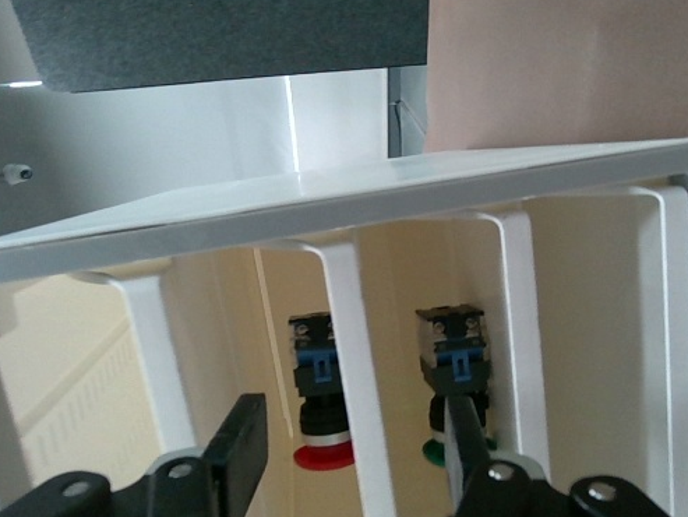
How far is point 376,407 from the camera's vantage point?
0.692 ft

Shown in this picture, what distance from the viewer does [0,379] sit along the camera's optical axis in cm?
20.1

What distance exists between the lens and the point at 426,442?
0.916 ft

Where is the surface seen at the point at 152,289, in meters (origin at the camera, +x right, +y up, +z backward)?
(-0.063, -0.010, -0.187)

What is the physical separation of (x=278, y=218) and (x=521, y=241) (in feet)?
0.29

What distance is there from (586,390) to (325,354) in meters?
0.13

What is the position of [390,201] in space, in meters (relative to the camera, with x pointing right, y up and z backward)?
(0.016, 0.020, -0.185)

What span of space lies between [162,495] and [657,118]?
0.25 meters

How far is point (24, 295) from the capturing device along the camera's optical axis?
0.737 ft

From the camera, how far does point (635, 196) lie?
0.686 feet

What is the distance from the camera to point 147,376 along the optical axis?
19.1 centimetres

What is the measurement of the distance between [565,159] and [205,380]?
6.42 inches

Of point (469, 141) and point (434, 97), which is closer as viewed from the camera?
point (469, 141)

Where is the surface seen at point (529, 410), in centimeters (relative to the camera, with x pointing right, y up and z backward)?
(7.5, -6.1, -21.5)

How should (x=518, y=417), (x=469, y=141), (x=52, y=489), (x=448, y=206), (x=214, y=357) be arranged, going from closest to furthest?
1. (x=52, y=489)
2. (x=448, y=206)
3. (x=518, y=417)
4. (x=214, y=357)
5. (x=469, y=141)

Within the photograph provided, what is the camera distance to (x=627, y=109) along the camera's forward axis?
26.5 centimetres

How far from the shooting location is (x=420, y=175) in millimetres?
213

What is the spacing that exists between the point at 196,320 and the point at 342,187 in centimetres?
8.1

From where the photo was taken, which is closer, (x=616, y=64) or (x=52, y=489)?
(x=52, y=489)

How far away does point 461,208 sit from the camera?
189mm

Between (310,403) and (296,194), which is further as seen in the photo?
(310,403)

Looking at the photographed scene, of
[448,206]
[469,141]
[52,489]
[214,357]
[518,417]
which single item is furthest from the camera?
[469,141]

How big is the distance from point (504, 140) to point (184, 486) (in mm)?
381
